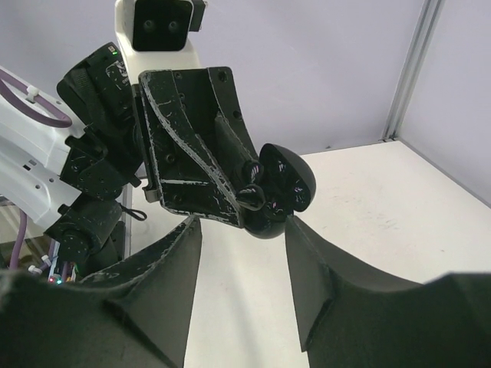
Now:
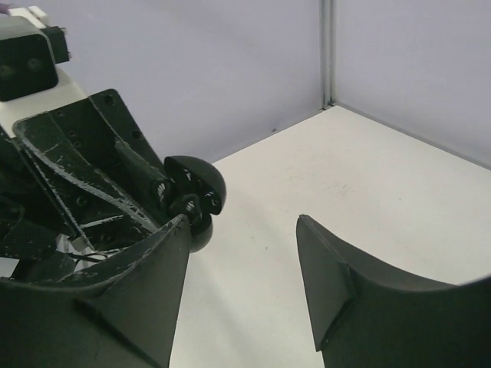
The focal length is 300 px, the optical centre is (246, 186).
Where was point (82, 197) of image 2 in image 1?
[171, 155]
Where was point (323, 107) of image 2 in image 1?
[383, 139]
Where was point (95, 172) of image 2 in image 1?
[195, 136]
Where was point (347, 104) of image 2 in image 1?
[408, 142]
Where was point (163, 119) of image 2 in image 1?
hidden
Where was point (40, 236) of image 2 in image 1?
[110, 180]
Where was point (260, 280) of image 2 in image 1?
[283, 285]
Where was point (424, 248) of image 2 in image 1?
hidden
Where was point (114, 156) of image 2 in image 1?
[207, 128]
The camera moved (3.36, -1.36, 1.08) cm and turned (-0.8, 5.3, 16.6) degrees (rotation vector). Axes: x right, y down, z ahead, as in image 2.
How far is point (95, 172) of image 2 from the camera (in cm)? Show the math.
Match in image 1: (195, 136)
Lens distortion: small
Corrected for the turn = (195, 136) rotated by (0.8, -5.3, -16.6) degrees = (153, 152)
Parallax in x = 153 - 95 = 58 px
Pixels from centre = 153 - 246 = -93 px
Depth = (focal length * move right - pixels from centre * move ahead) / parallax = (300 * 3.36 - (-93) * 1.08) / 58 = (1008 - (-100.44)) / 58 = 1108.44 / 58 = 19.1 cm
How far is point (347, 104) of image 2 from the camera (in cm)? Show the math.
Match in image 1: (408, 142)
Lens distortion: small
Corrected for the turn = (408, 142) rotated by (0.8, -5.3, -16.6) degrees = (356, 101)
Parallax in x = 356 - 347 = 9 px, too small to triangulate
Depth by eye ~ 83.5 cm
